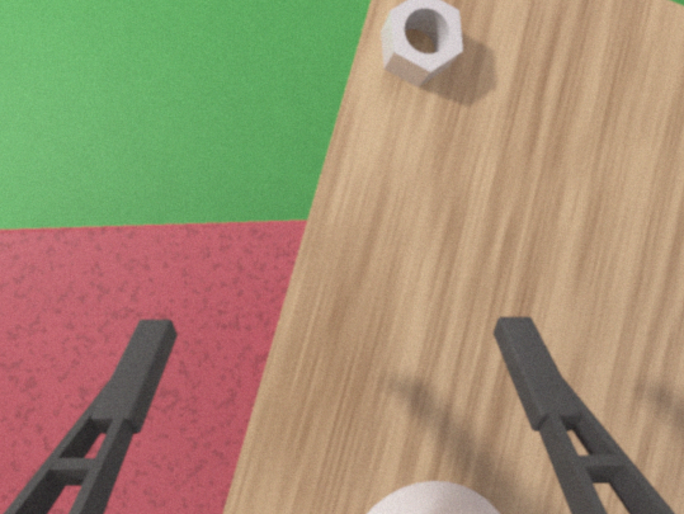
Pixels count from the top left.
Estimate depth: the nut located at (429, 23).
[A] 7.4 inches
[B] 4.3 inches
[A] 7.4 inches
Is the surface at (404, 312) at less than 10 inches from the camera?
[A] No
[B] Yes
[B] Yes
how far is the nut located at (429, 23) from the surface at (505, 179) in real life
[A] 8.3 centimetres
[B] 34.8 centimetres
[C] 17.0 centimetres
[A] 8.3 centimetres
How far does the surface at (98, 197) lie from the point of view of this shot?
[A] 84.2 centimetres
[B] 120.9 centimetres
[A] 84.2 centimetres
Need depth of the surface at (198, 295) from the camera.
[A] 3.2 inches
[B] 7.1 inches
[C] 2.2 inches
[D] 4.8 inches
[B] 7.1 inches
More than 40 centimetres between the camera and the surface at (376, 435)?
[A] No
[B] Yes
[A] No
